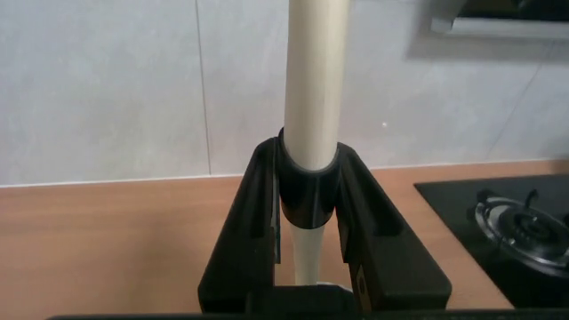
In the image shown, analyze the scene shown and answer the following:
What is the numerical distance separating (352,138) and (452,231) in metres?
0.317

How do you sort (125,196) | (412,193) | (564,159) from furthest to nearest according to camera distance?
(564,159) > (412,193) > (125,196)

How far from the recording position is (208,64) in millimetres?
575

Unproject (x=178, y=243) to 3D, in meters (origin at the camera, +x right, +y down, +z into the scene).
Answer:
(-0.196, 0.149, 0.524)

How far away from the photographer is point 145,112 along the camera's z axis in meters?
0.608

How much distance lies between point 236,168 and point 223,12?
14.28 inches

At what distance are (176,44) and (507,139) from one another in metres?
0.985

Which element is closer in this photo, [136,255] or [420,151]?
[136,255]

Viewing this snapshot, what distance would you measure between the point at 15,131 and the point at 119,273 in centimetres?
39.1

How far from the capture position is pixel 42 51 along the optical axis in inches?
19.78

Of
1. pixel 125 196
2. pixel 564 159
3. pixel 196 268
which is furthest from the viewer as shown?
pixel 564 159

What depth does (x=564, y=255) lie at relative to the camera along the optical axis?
616 mm

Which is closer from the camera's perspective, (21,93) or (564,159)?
(21,93)

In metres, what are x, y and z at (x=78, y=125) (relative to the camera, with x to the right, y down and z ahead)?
(-0.435, -0.075, 0.598)

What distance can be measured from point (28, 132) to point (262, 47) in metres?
0.515

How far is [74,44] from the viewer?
50.7 centimetres

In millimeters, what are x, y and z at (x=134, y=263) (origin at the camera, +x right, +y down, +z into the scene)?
(-253, 171, 479)

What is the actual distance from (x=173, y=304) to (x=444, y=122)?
0.781 metres

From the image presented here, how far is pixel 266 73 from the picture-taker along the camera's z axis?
0.609 meters

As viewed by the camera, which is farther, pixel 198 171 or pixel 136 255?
pixel 198 171

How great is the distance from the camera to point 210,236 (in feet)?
1.799

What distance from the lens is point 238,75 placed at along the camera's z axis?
0.599 meters

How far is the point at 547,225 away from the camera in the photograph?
0.698 m
